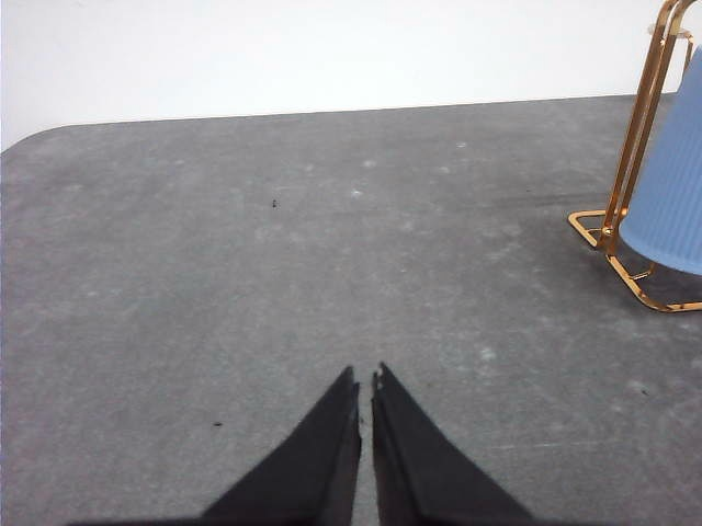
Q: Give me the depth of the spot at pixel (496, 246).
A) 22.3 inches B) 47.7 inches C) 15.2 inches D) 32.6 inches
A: C) 15.2 inches
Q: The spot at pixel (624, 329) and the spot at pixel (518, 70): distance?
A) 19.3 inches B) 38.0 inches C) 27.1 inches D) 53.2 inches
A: A) 19.3 inches
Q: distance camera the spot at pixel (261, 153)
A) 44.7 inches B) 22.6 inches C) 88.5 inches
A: B) 22.6 inches
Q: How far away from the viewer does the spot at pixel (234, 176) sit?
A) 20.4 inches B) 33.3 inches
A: A) 20.4 inches
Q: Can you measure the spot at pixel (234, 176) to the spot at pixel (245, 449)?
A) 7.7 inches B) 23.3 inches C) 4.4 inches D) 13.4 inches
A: D) 13.4 inches
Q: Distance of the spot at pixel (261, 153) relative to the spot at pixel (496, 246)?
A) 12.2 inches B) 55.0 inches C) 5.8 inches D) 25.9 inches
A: A) 12.2 inches
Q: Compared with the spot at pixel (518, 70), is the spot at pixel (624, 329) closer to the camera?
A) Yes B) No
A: A) Yes
